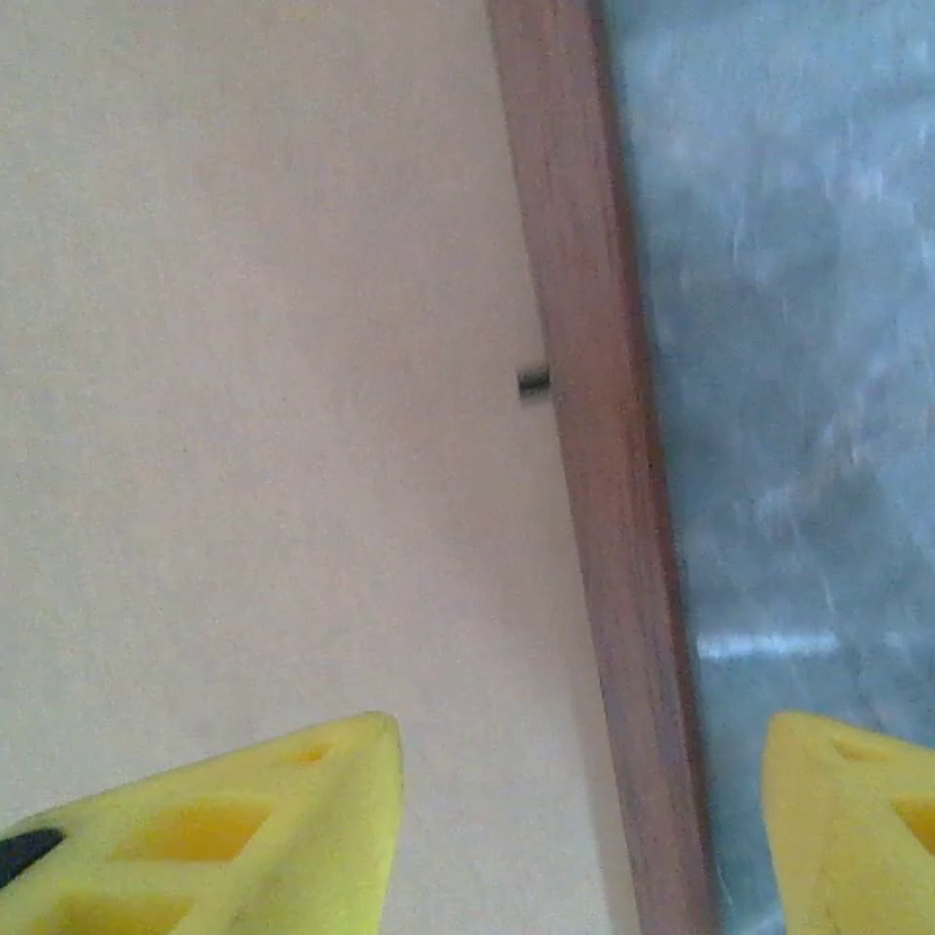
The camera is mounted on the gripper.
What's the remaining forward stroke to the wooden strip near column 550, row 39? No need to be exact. Roughly 7 cm.
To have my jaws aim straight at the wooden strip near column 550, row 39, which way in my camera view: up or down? Shift up.
